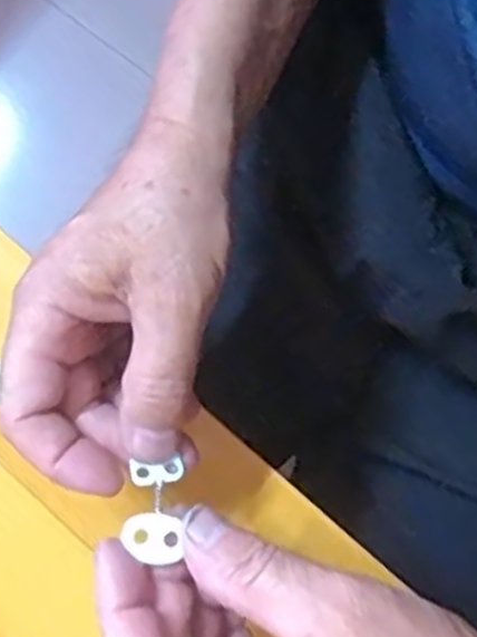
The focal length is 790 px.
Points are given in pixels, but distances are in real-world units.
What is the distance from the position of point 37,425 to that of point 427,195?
0.228 metres

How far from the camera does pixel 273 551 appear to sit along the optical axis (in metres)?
0.268

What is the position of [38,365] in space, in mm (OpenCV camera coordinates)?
(-69, 16, 275)

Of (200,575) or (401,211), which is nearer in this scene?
(200,575)

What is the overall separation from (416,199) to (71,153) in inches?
27.17

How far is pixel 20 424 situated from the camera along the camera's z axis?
27.7cm

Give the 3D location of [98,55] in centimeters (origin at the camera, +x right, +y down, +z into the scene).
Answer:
(-17.9, -33.7, 96.8)

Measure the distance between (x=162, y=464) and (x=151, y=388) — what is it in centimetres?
3.0

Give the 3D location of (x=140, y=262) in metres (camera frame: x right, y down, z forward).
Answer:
(-0.034, -0.020, 0.273)

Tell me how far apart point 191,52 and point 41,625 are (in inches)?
9.56

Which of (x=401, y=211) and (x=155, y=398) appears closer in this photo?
(x=155, y=398)

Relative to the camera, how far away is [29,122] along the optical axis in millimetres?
958

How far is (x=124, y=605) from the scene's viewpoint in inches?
10.38

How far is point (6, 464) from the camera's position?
0.353 metres

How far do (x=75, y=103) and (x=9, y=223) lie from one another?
0.579 feet

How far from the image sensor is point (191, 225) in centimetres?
27.9

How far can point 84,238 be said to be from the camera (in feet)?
0.916

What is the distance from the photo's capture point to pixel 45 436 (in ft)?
0.914

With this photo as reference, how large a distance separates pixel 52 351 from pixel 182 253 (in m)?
0.057

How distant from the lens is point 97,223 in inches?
11.05
